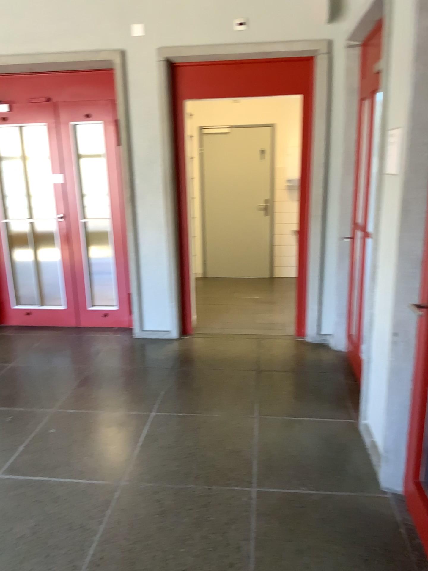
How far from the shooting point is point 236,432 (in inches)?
111

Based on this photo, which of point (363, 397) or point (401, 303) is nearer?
point (401, 303)

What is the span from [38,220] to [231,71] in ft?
7.38

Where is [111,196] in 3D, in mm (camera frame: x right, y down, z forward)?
(-930, -758, 4328)

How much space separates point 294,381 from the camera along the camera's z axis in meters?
3.47

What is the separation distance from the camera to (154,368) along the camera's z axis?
12.3 feet

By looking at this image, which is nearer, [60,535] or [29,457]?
[60,535]

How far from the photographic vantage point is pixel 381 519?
2.11 m

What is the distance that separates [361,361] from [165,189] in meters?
2.19

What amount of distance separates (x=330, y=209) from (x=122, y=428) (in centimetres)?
241

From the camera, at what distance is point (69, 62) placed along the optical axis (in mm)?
3928

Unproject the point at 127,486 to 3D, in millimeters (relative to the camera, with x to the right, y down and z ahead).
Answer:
(-432, 1039, 2375)

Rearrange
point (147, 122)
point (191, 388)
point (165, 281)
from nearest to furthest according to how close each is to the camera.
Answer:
1. point (191, 388)
2. point (147, 122)
3. point (165, 281)

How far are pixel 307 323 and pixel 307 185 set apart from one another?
1.23 metres

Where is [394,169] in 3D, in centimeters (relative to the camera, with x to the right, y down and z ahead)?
(76, -46, 198)

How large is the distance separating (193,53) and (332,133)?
4.21 feet

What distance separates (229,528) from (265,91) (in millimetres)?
3186

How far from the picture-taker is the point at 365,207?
3104 millimetres

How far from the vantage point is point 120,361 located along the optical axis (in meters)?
3.87

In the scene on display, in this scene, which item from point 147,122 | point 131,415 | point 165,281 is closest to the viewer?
point 131,415

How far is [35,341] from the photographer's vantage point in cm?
438

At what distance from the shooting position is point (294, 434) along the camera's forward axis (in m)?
2.79
